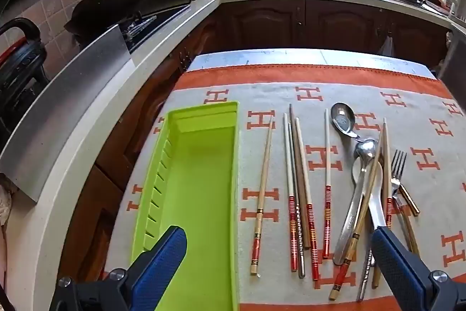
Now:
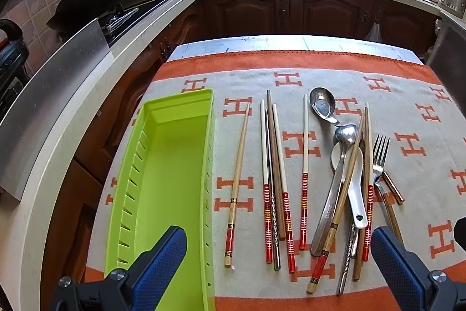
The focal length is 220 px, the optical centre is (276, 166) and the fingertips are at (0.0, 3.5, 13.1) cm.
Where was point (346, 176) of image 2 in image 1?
[367, 189]
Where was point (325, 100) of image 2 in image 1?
[346, 115]
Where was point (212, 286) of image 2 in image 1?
[238, 293]
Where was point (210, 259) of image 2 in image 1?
[237, 266]
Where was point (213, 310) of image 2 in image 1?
out of view
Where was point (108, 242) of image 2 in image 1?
[132, 248]
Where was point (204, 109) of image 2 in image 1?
[229, 120]
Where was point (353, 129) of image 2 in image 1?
[372, 144]
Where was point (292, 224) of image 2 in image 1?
[316, 234]
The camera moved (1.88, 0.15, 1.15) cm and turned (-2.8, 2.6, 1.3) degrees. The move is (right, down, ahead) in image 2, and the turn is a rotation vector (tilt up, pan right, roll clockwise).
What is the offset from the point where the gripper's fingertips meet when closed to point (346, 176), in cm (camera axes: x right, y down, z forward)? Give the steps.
Same point in image 1: (367, 189)
Lens distortion: too large to triangulate
Depth ≈ 24.7 cm
Right of the camera ≈ 8.2 cm
Down from the camera ≈ 1.1 cm
From the fingertips = (right, down, depth) − fingertips = (8.2, 1.1, 24.7) − (0.0, 3.5, 13.1) = (8.2, -2.4, 11.6) cm
Between the fingers? no
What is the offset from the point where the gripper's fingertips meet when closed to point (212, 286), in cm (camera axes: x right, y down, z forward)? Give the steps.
Same point in image 1: (238, 293)
Lens distortion: too large to triangulate
Depth ≈ 18.8 cm
Right of the camera ≈ -6.3 cm
Down from the camera ≈ 11.8 cm
From the fingertips = (right, down, depth) − fingertips = (-6.3, 11.8, 18.8) − (0.0, 3.5, 13.1) = (-6.3, 8.3, 5.7) cm
Between the fingers? no
